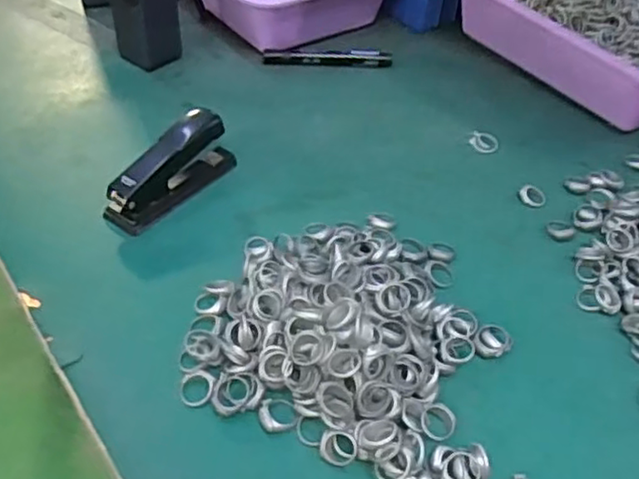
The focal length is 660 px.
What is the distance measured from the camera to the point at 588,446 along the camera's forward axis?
0.408 m

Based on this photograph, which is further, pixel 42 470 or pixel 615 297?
pixel 42 470

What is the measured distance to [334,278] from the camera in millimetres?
459

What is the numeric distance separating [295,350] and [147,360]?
10.5 centimetres

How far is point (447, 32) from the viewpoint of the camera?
82.7 centimetres

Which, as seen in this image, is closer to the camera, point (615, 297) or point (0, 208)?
point (615, 297)

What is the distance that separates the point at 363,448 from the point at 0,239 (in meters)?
0.337

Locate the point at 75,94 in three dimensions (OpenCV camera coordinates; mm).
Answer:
(-257, -153, 690)

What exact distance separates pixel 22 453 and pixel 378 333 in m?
0.974

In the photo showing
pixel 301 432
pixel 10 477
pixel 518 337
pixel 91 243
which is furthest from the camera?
pixel 10 477

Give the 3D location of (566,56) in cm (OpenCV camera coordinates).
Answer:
(25.5, -19.0, 67.9)

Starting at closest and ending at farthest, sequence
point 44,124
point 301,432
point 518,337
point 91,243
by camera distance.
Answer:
point 301,432
point 518,337
point 91,243
point 44,124

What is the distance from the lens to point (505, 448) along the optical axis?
0.401 meters

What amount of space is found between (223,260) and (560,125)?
1.283 ft

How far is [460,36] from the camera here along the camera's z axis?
2.701ft

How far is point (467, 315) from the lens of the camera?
468 mm

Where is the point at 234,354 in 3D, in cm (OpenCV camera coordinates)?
(-5.6, 7.6, 43.3)

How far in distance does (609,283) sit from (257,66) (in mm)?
435

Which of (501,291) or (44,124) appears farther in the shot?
(44,124)

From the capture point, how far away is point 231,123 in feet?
2.108

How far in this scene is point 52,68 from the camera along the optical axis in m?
0.724

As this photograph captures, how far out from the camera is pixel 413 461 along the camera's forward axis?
375mm

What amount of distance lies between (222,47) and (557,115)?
1.258ft
